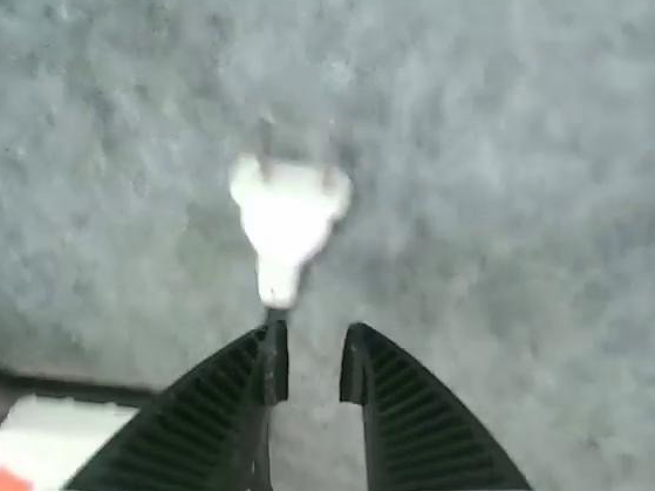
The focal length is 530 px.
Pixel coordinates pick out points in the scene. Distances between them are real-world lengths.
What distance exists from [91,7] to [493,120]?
0.08 metres

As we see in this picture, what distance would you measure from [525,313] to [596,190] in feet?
0.12

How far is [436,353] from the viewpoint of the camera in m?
0.15

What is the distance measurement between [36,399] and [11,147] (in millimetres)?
101

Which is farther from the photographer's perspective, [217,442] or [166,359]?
[166,359]

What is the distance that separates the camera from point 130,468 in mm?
83

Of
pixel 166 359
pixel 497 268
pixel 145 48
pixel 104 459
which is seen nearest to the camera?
pixel 104 459

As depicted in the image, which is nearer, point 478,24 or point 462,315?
point 478,24

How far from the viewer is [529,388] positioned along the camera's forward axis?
0.494 ft

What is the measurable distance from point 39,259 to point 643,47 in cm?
15.0

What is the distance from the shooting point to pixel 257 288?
141 mm

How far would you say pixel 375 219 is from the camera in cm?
12.3

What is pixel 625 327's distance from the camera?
0.435ft

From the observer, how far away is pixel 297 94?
0.11 m

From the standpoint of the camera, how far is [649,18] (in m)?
0.09

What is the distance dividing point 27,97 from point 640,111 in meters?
0.13

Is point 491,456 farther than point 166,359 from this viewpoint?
No

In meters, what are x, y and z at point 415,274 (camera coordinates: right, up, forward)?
(0.022, -0.007, 0.132)

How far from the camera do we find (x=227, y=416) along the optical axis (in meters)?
0.10

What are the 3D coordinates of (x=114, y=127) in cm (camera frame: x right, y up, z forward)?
(-4.7, 2.6, 11.8)

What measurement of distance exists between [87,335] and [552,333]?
135 mm

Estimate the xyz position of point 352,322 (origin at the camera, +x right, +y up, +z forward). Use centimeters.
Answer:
(0.7, -2.1, 14.4)

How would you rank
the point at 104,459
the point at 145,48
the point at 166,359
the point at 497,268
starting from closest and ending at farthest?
the point at 104,459 → the point at 145,48 → the point at 497,268 → the point at 166,359
